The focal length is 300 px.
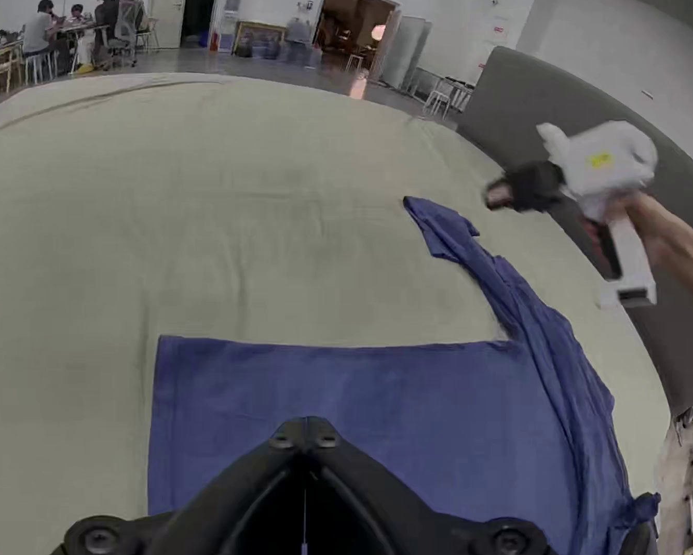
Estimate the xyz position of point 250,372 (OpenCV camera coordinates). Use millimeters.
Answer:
(-71, 72, 206)

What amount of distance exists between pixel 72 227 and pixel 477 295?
0.507 metres

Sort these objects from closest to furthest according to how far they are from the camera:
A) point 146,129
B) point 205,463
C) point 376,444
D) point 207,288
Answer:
point 205,463 → point 376,444 → point 207,288 → point 146,129

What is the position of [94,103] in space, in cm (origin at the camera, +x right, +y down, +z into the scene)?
(-59.2, -44.3, 45.5)

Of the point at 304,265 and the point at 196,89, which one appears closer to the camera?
the point at 304,265

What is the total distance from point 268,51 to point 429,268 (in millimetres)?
6134

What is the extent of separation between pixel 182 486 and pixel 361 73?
26.244 feet

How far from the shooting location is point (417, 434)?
0.218m

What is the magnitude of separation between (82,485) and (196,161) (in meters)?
0.423

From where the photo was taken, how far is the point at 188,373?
186 mm

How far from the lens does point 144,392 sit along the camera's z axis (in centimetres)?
16.4

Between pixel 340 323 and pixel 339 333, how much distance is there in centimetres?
1.1

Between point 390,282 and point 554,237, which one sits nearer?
point 390,282

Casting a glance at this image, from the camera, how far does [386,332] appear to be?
28.2 centimetres

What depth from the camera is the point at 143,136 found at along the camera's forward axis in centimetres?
39.5

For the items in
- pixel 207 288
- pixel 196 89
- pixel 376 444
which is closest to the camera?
pixel 376 444

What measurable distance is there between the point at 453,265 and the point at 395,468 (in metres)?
0.291

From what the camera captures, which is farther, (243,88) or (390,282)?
(243,88)

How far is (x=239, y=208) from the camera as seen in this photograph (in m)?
0.335

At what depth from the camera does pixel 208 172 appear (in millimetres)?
370

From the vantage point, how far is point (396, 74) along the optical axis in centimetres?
547.9

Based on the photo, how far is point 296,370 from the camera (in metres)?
0.221

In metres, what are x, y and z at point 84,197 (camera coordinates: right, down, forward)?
(-0.320, -0.106, 0.260)
